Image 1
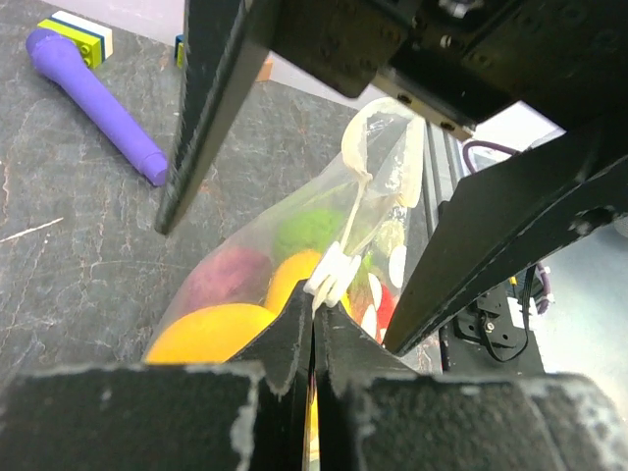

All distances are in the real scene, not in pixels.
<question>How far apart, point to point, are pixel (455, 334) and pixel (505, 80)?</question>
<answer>353 mm.</answer>
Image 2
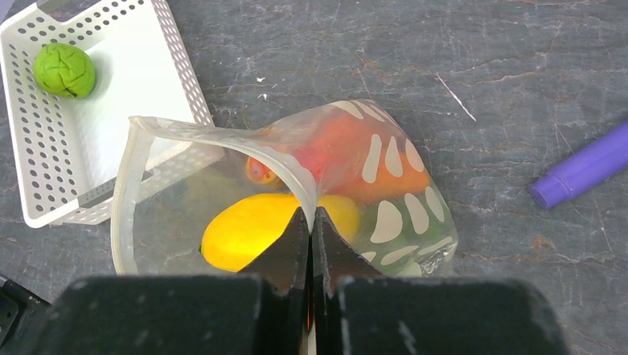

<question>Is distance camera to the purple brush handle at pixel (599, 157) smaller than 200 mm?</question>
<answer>Nope.</answer>
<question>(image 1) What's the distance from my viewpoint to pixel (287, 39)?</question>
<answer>141 mm.</answer>
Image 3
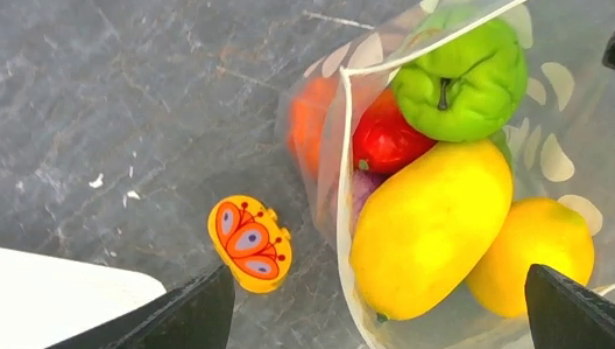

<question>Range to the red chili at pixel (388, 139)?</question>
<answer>274 mm.</answer>
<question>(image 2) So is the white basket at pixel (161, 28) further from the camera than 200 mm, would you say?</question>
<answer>Yep.</answer>
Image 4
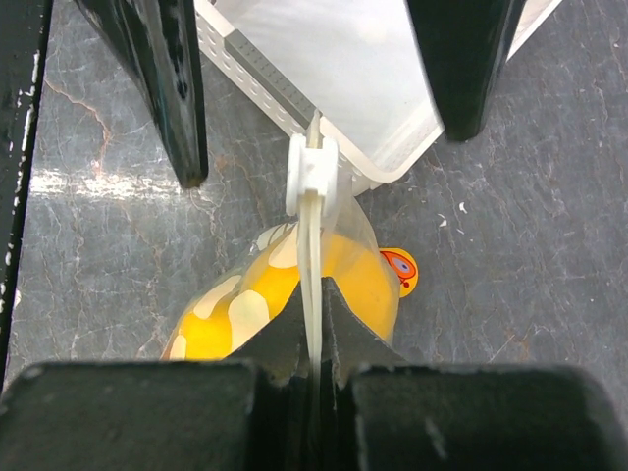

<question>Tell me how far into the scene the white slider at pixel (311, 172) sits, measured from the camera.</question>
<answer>97 mm.</answer>
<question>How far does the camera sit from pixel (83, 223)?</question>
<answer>314 mm.</answer>
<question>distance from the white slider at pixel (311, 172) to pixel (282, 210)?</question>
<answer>251 mm.</answer>
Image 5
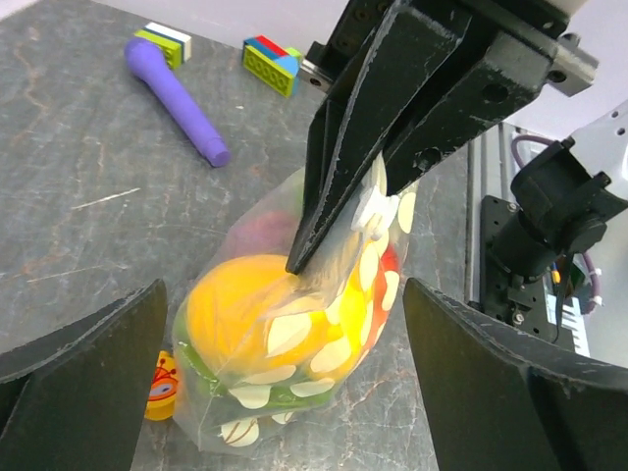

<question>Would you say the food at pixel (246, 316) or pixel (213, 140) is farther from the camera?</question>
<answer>Pixel (213, 140).</answer>
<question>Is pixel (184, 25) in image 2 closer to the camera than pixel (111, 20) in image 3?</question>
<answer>Nope.</answer>
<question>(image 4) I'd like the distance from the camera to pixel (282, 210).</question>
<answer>346 mm.</answer>
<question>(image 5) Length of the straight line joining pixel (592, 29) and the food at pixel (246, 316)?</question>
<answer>637 mm.</answer>
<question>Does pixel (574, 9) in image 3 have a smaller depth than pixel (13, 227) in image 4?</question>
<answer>Yep.</answer>
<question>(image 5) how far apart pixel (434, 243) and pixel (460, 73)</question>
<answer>380 mm.</answer>
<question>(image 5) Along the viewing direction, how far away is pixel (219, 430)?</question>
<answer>253 mm.</answer>
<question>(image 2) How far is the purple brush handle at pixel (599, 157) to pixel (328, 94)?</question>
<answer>269 mm.</answer>
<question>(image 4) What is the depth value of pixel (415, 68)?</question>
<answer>392 mm.</answer>
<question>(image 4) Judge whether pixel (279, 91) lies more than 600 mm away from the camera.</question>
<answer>Nope.</answer>
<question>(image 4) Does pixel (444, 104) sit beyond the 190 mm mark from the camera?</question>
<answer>Nope.</answer>
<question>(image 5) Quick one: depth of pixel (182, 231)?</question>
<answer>426 mm.</answer>
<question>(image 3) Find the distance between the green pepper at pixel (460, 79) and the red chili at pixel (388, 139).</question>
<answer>56 mm.</answer>
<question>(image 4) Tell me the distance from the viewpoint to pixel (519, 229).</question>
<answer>389 mm.</answer>
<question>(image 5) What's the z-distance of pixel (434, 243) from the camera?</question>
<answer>499 mm.</answer>
